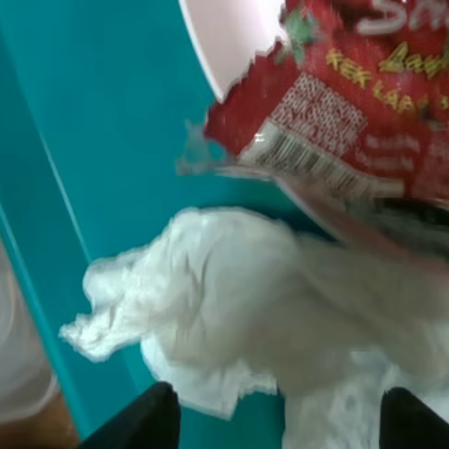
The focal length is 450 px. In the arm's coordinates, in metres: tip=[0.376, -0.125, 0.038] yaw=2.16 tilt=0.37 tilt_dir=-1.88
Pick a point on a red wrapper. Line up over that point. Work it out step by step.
Red wrapper: at (424, 103)
Going straight down, the gripper lands at: (297, 366)
Error right in the image ≈ 0.028 m
Error up in the image ≈ 0.065 m
Image right, in the arm's axes = (cos(yaw), sin(yaw)) = (cos(2.16), sin(2.16)) = (-0.556, 0.831)
Image up, in the arm's axes = (-sin(yaw), cos(yaw)) = (-0.831, -0.556)
Move = error right × image right + error up × image up = 0.028 × (-0.556, 0.831) + 0.065 × (-0.831, -0.556) = (-0.070, -0.013) m
New position = tip + move = (0.376, -0.125) + (-0.070, -0.013) = (0.306, -0.138) m
Length of the move = √((-0.070)² + (-0.013)²) = 0.071 m
Lined up to begin with (within 0.02 m)? 0.071 ≥ 0.02, so no
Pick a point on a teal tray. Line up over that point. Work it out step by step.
Teal tray: at (70, 80)
Going straight down, the gripper lands at: (297, 366)
Error right in the image ≈ -0.075 m
Error up in the image ≈ 0.077 m
Image right, in the arm's axes = (cos(yaw), sin(yaw)) = (cos(2.16), sin(2.16)) = (-0.556, 0.831)
Image up, in the arm's axes = (-sin(yaw), cos(yaw)) = (-0.831, -0.556)
Move = error right × image right + error up × image up = -0.075 × (-0.556, 0.831) + 0.077 × (-0.831, -0.556) = (-0.022, -0.105) m
New position = tip + move = (0.376, -0.125) + (-0.022, -0.105) = (0.354, -0.230) m
Length of the move = √((-0.022)² + (-0.105)²) = 0.107 m
Lined up to begin with (within 0.02 m)? 0.107 ≥ 0.02, so no
